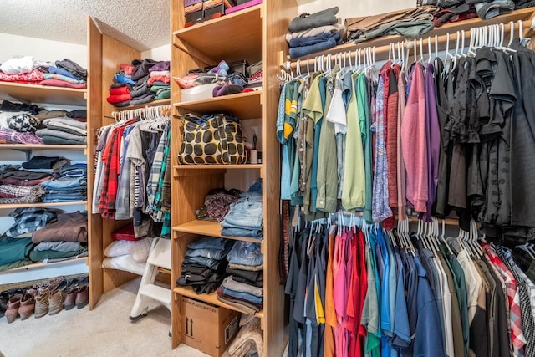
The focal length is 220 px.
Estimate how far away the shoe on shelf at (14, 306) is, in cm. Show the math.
Opposite edges: (15, 293), (10, 323)
Physical span ≈ 21.7 cm
Span in pixels = √((15 − 10)² + (323 − 293)²) = 30 px
Distance from the camera = focal length × physical span ÷ span in pixels = 220 × 21.7 ÷ 30 = 159.1 cm
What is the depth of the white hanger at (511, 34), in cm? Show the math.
Opposite edges: (511, 21), (509, 46)
Physical span ≈ 10.6 cm
Span in pixels = √((511 − 509)² + (46 − 21)²) = 25 px
Distance from the camera = focal length × physical span ÷ span in pixels = 220 × 10.6 ÷ 25 = 93.3 cm
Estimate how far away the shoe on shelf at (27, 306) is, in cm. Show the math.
Opposite edges: (27, 292), (24, 320)
Physical span ≈ 20.7 cm
Span in pixels = √((27 − 24)² + (320 − 292)²) = 28 px
Distance from the camera = focal length × physical span ÷ span in pixels = 220 × 20.7 ÷ 28 = 162.6 cm
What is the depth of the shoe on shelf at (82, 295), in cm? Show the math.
Opposite edges: (82, 286), (82, 308)
Physical span ≈ 17.8 cm
Span in pixels = 308 − 286 = 22 px
Distance from the camera = focal length × physical span ÷ span in pixels = 220 × 17.8 ÷ 22 = 178.0 cm
